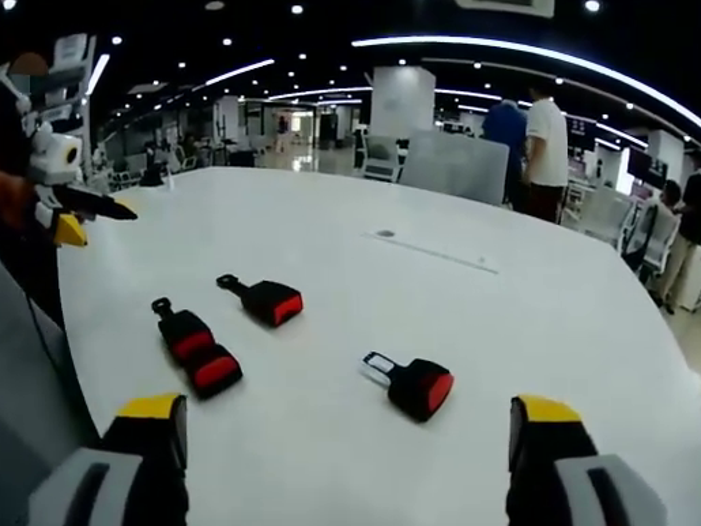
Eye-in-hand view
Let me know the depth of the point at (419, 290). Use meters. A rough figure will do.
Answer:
~0.42 meters
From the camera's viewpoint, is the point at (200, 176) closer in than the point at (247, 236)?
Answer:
no
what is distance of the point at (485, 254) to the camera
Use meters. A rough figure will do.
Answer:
~0.58 meters
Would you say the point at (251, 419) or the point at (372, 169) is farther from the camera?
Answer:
the point at (372, 169)
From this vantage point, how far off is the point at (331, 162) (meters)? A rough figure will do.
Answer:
~5.42 meters
